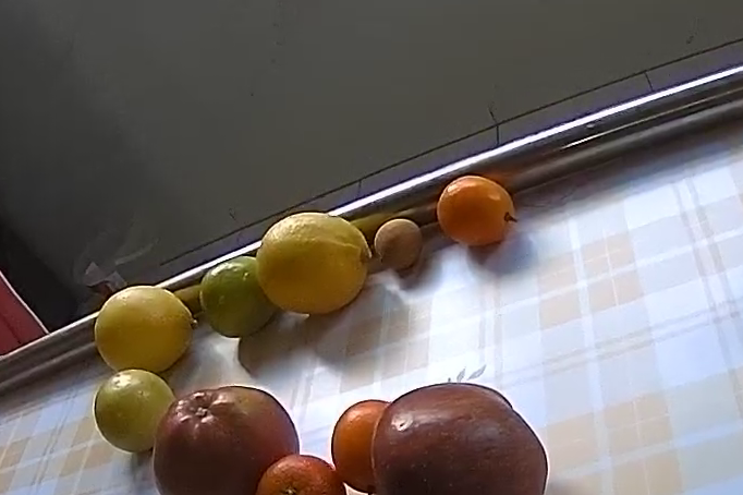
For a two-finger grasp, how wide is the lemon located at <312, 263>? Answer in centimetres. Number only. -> 6.0
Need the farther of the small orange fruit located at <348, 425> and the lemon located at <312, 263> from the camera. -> lemon
